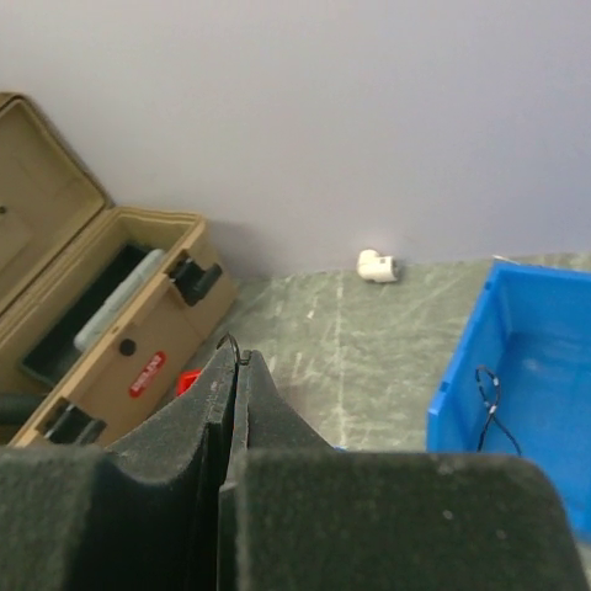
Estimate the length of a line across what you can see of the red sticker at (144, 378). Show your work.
Real size: about 7.7 cm
Endpoints: (131, 397), (163, 353)
Size in pixels = sqrt((163 - 131)^2 + (397 - 353)^2) = 54 px
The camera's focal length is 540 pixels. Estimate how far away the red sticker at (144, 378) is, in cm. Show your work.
Depth = focal length * real size / size in pixels = 540 * 7.7 / 54 = 77.0 cm
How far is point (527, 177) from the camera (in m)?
0.65
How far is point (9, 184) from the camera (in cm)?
83.6
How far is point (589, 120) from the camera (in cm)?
57.3
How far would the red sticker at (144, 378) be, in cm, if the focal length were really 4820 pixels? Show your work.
Depth = focal length * real size / size in pixels = 4820 * 7.7 / 54 = 687.3 cm
